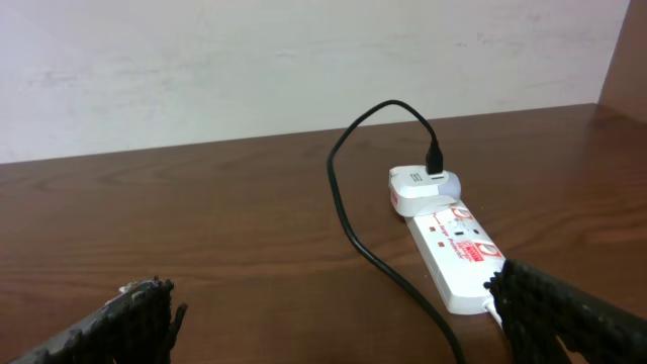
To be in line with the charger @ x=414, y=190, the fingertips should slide 0.10 metres to the right.
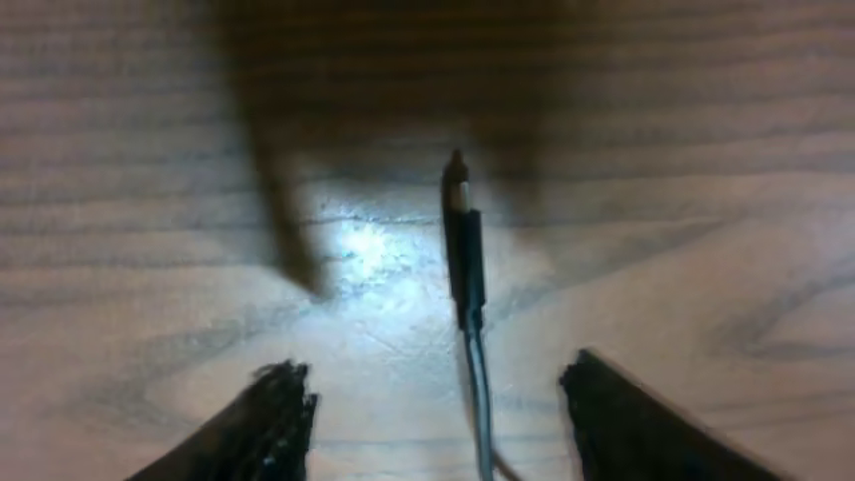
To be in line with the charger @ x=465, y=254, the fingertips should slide 0.01 metres to the right.
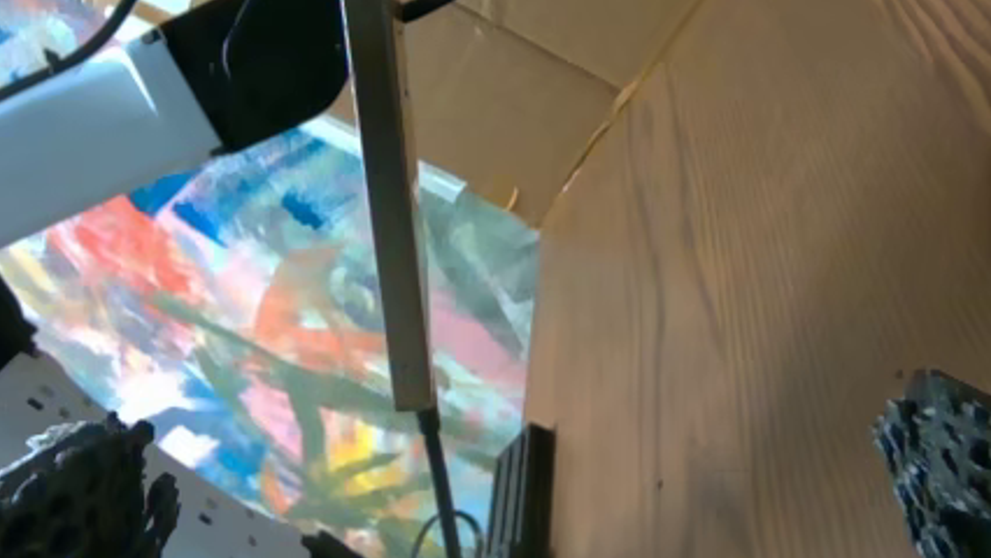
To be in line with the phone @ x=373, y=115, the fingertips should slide 0.02 metres to the left.
